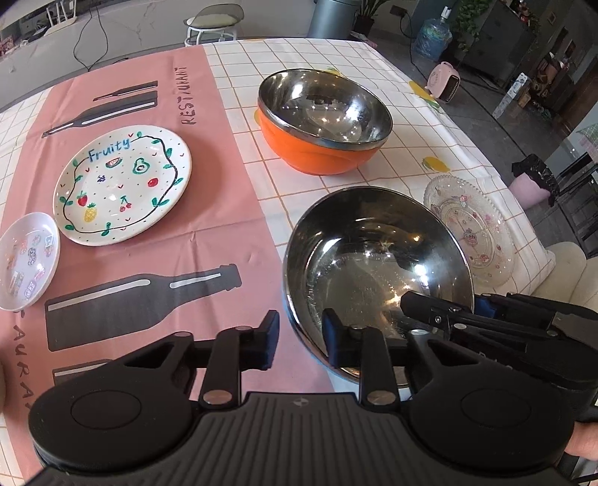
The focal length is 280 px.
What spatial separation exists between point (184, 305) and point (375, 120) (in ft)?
0.773

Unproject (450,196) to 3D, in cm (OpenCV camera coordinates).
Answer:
(18.4, -6.4, 30.1)

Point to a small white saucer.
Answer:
(26, 259)

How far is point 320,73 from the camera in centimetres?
24.7

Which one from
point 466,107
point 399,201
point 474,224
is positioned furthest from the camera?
point 466,107

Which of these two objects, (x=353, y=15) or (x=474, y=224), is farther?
(x=353, y=15)

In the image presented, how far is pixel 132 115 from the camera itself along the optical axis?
26.3 centimetres

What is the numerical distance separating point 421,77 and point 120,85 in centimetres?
188.8

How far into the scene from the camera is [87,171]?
0.211 metres

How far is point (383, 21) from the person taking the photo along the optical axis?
5.304ft

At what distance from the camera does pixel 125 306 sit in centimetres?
17.4

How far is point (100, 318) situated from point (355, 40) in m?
1.856

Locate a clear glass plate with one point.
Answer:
(472,235)

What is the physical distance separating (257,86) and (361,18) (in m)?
1.767

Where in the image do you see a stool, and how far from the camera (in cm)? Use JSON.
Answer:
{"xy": [215, 26], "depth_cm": 95.2}

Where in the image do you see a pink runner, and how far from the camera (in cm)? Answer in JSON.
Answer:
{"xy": [186, 224], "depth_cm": 21.5}

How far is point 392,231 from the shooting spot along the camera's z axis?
193mm

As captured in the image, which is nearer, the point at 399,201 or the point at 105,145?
the point at 399,201

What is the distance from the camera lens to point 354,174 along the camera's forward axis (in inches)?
11.18

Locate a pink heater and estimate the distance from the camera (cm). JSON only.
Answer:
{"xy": [446, 80], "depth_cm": 121.6}

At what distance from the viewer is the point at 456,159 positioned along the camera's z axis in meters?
0.356

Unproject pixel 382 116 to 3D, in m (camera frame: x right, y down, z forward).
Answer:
(0.080, -0.129, 0.241)
